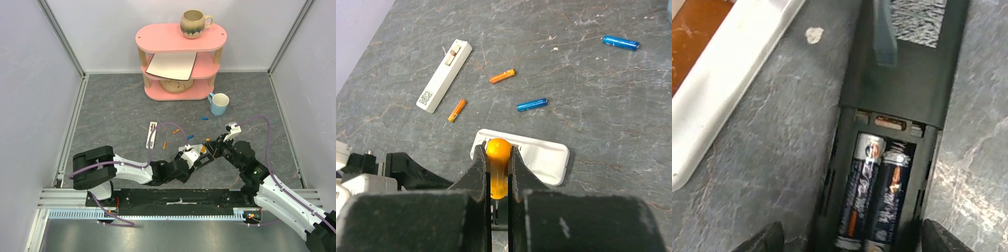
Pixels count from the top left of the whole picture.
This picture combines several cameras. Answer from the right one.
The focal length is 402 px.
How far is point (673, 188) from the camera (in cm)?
13.9
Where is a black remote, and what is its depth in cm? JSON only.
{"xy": [898, 69], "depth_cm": 14.1}
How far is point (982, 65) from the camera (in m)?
0.156
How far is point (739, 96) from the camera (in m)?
0.146
